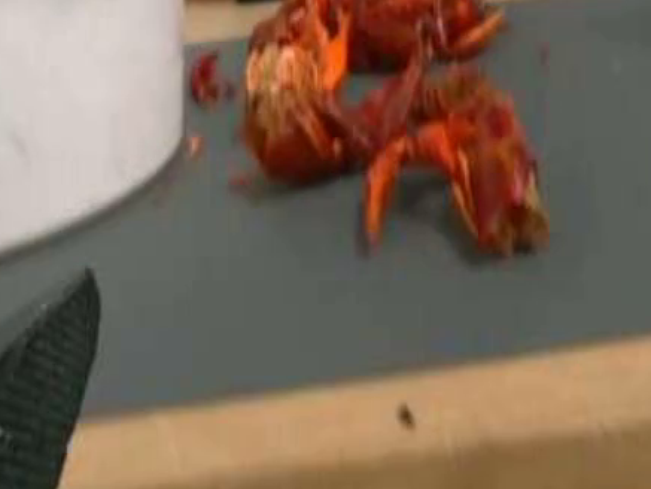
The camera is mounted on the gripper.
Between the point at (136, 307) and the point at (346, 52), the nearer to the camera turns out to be the point at (136, 307).
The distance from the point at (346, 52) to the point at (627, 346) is 25.7 centimetres.
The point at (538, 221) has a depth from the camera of 23.5 centimetres.
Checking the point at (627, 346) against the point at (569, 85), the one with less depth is the point at (627, 346).
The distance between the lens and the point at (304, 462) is 17.5 centimetres.
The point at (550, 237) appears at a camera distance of 24.4 centimetres.
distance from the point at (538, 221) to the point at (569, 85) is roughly 16.1 centimetres
